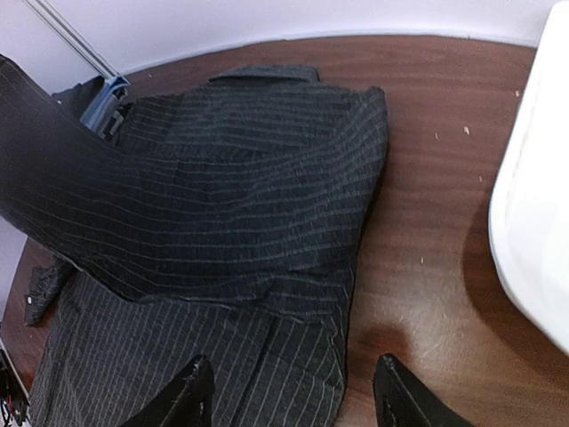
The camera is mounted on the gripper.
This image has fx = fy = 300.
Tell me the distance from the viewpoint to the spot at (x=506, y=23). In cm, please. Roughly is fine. approximately 27 centimetres
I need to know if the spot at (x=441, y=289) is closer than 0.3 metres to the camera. yes
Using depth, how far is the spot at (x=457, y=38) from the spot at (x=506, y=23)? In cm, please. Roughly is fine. approximately 8 centimetres
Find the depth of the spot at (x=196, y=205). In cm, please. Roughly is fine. approximately 31 centimetres
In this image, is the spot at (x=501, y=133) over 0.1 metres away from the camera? yes
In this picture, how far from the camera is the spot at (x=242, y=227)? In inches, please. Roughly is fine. approximately 11 inches
